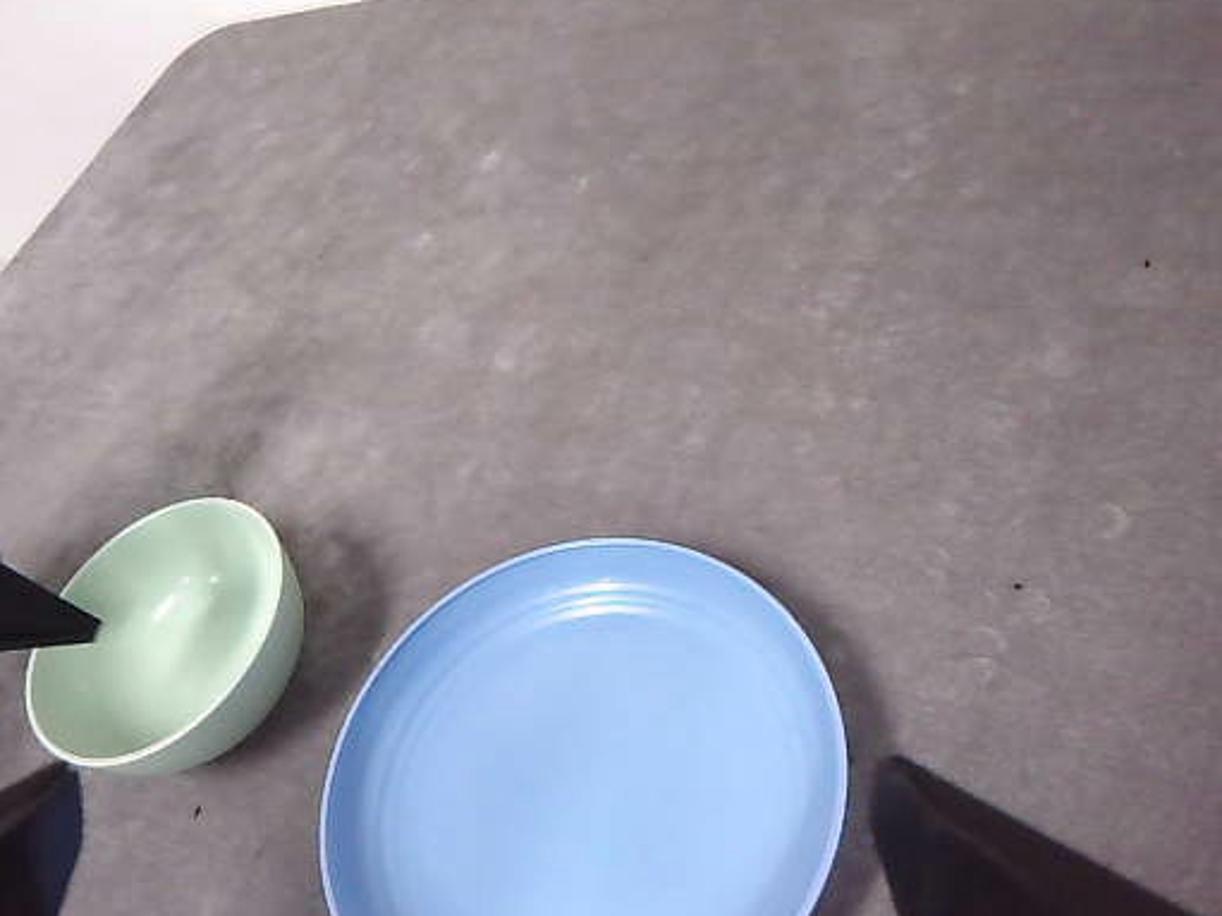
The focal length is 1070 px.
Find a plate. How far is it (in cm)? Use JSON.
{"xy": [582, 819], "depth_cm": 40.0}
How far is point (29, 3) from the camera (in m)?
1.031
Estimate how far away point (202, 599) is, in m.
0.553
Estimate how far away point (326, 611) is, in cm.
52.2
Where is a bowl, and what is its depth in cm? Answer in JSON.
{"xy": [194, 596], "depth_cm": 55.5}
